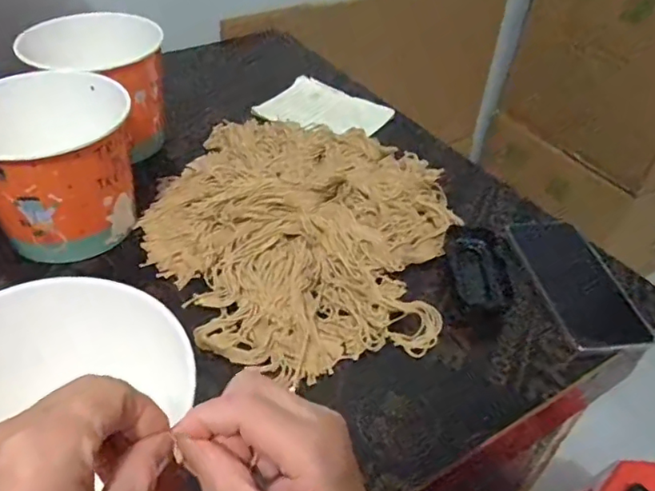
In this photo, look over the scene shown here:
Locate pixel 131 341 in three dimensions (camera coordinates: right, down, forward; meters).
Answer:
(-0.117, 0.057, 0.315)

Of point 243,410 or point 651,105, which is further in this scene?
point 651,105

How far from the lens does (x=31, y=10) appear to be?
2.391 ft

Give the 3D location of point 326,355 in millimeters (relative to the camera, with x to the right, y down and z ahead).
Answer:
(-1, 93, 453)

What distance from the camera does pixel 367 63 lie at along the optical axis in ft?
2.999

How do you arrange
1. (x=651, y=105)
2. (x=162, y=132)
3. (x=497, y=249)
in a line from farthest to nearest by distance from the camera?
(x=651, y=105), (x=162, y=132), (x=497, y=249)

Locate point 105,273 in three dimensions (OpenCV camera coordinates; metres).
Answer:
(-0.220, 0.028, 0.518)

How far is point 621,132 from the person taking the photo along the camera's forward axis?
3.975 ft

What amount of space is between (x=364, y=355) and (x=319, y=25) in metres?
0.650

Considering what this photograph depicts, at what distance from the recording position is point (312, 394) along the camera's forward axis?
1.437 feet

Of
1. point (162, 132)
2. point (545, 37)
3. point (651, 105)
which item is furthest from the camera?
point (545, 37)

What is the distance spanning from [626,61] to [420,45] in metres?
0.467

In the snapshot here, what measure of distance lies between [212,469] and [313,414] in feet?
0.173

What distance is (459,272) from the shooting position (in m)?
0.548

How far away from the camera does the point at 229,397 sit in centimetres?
24.9

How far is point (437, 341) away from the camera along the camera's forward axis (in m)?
0.485

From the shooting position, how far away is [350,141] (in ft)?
2.097

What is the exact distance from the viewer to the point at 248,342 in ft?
1.504

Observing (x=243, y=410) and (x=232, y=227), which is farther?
(x=232, y=227)

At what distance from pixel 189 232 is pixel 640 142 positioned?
1.041 meters

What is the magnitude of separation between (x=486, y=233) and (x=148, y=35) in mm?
449

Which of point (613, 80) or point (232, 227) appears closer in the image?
point (232, 227)

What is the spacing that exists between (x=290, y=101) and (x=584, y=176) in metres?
0.888
